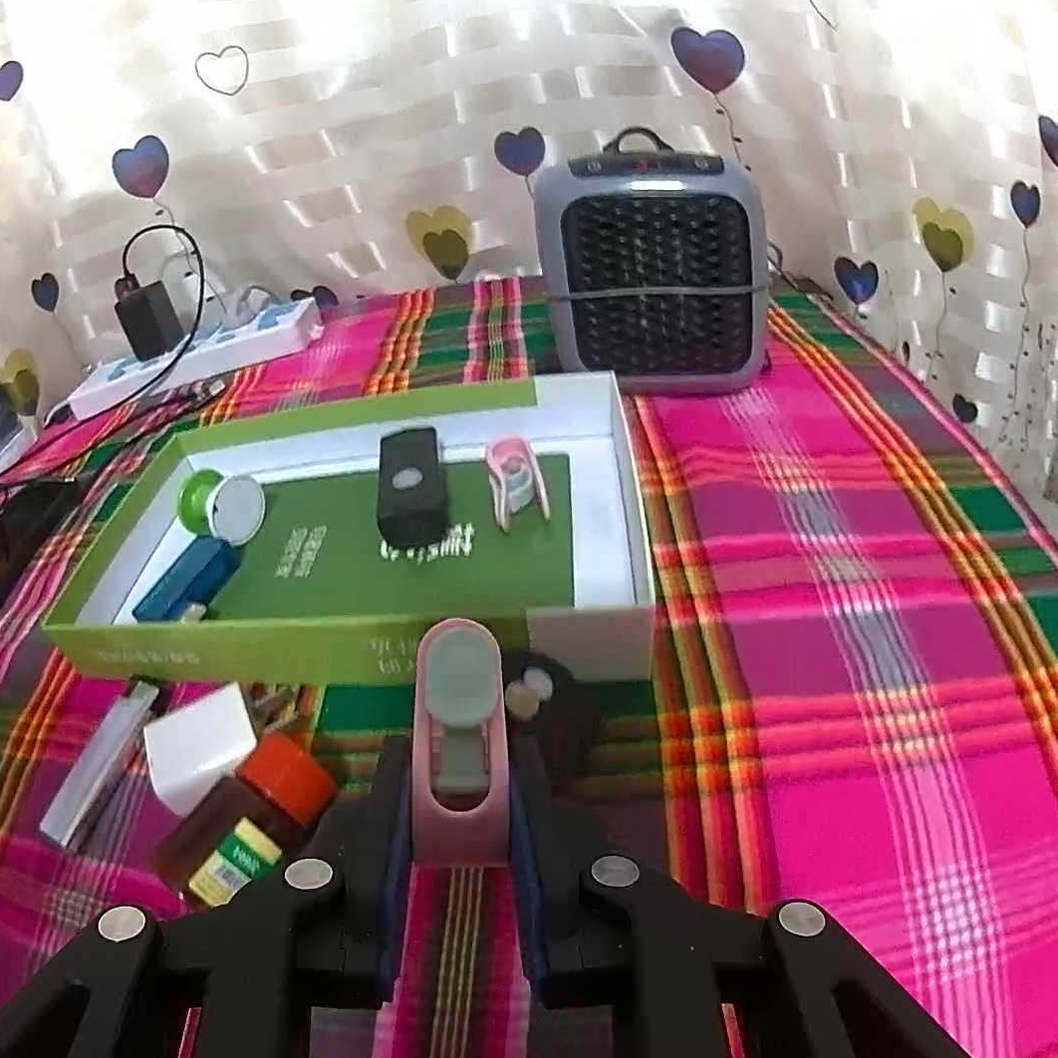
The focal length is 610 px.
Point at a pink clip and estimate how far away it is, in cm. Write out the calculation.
Position in the image: (458, 752)
Opposite edges: (412, 743), (506, 741)
Apparent span = sqrt((506 - 412)^2 + (743 - 741)^2) = 94 px
Actual span ≈ 1.8 cm
Distance = focal length * actual span / apparent span = 610 * 1.8 / 94 = 11.7 cm
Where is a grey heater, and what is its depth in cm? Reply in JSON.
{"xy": [653, 240], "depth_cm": 24.5}
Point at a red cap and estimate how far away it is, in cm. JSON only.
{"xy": [282, 770], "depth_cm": 16.3}
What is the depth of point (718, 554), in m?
0.220
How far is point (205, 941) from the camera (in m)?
0.067
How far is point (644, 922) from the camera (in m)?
0.067
